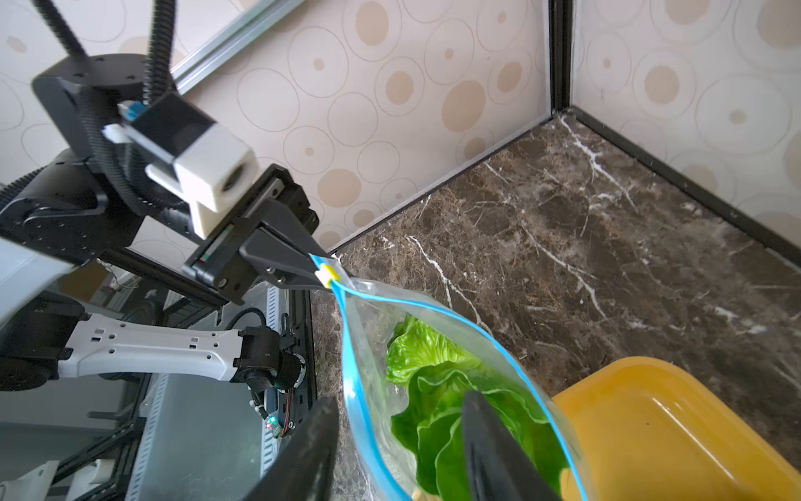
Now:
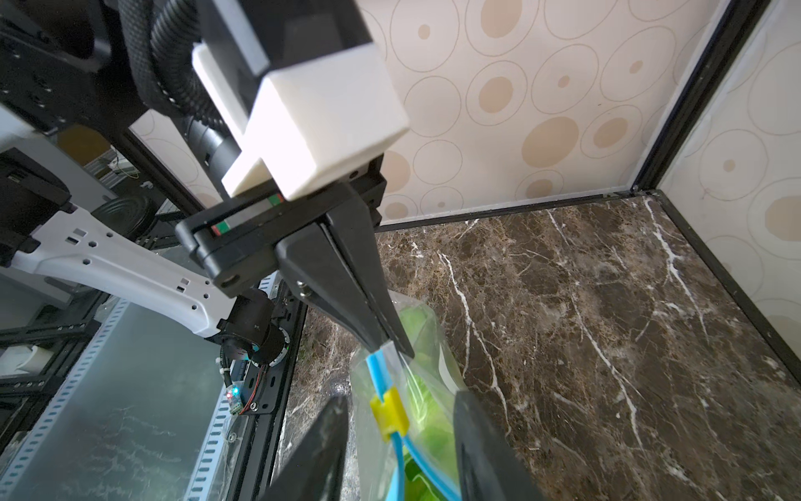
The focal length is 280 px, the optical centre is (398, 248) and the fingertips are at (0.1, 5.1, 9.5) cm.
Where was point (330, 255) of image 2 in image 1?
[274, 242]
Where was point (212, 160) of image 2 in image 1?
[189, 228]
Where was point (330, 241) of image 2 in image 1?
[270, 235]
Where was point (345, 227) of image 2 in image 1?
[276, 223]
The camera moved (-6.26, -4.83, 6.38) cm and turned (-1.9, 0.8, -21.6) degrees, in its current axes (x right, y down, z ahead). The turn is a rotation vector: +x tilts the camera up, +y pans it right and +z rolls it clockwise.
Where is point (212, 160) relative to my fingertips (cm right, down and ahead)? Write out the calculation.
Same point in image 1: (189, 228)
Lens distortion: small, but non-square pixels can throw off triangulation
Depth by eye ~ 14.3 cm
Right of the camera ~ -9.5 cm
Down from the camera ~ -4.2 cm
Offset = (right, down, depth) - fingertips = (-9.5, -4.2, 14.3) - (0.1, 5.1, 9.5) = (-9.6, -9.3, 4.8) cm
Between the fingers? no
